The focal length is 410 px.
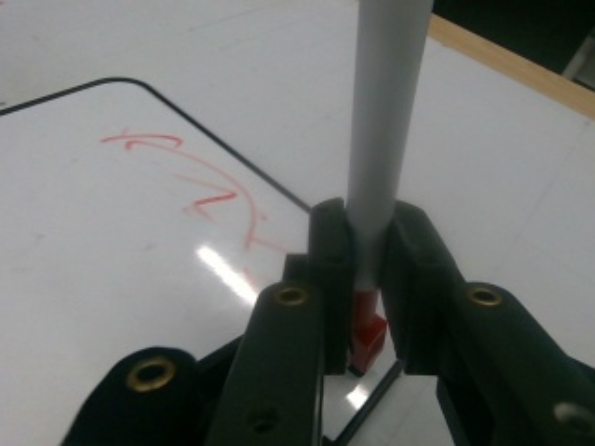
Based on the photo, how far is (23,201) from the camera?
0.546ft

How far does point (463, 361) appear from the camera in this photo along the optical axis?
0.066m

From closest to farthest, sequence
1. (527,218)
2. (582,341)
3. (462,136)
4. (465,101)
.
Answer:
(582,341) → (527,218) → (462,136) → (465,101)

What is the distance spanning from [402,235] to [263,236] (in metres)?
0.091

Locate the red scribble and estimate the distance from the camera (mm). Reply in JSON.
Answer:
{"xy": [201, 183], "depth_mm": 184}

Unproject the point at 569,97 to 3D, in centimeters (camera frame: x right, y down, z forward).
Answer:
(22.6, -10.4, 31.6)

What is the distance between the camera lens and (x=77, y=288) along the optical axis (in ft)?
0.477

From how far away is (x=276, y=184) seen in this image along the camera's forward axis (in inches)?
7.42

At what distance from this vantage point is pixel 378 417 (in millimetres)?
130

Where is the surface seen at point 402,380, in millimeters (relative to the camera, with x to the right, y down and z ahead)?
(37, 55, 139)

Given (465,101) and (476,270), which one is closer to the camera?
(476,270)

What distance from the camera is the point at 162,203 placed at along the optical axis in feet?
0.571

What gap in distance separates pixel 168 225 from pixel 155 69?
121mm

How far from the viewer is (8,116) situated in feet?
0.647

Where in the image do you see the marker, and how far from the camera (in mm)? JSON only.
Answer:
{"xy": [385, 119], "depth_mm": 73}

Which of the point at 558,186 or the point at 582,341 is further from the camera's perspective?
the point at 558,186

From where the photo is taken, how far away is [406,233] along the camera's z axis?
0.280 feet

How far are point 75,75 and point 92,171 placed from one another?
0.271ft
